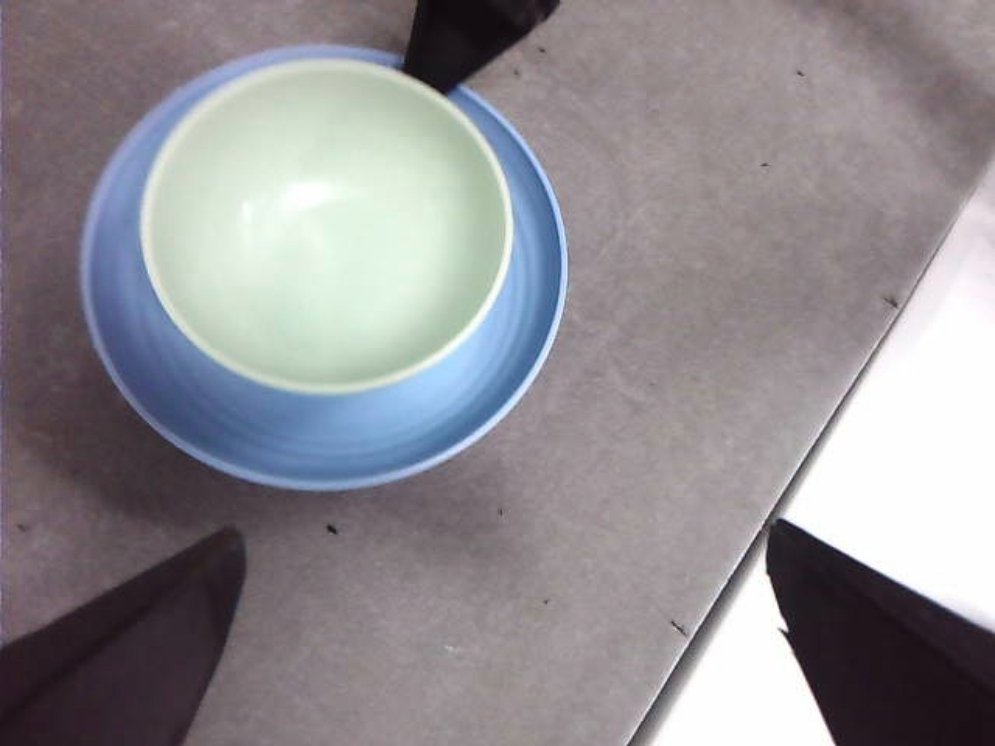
### Dragging the bowl located at (328, 226) to the left in the image: away from the centre or toward the centre?
Away from the centre

### Which direction, right or left, would a camera pan that heads toward the bowl located at (328, 226)?
Left

### Someone directly in front of the camera, looking back at it, wants to face the plate located at (335, 428). Should they turn right or left?
Right

